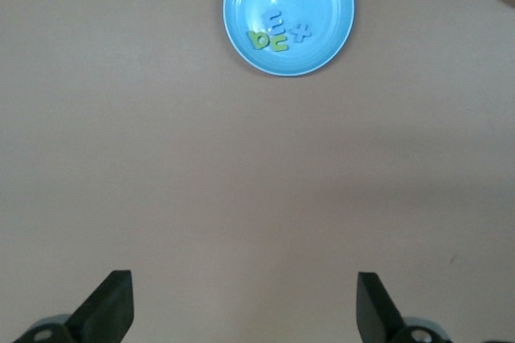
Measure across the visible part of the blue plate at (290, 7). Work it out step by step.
True span ≈ 19.9 cm
Opposite edges: (223, 7), (353, 7)
Span in the image = 353 - 223 = 130 px
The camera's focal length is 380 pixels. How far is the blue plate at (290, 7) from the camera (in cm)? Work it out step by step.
Distance from the camera = focal length · true span / span in the image = 380 · 19.9 / 130 = 58.2 cm
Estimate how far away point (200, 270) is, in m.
0.680
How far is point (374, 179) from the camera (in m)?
0.643
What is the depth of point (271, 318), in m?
0.691
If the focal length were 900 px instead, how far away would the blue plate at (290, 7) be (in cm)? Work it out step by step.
Distance from the camera = focal length · true span / span in the image = 900 · 19.9 / 130 = 137.8 cm
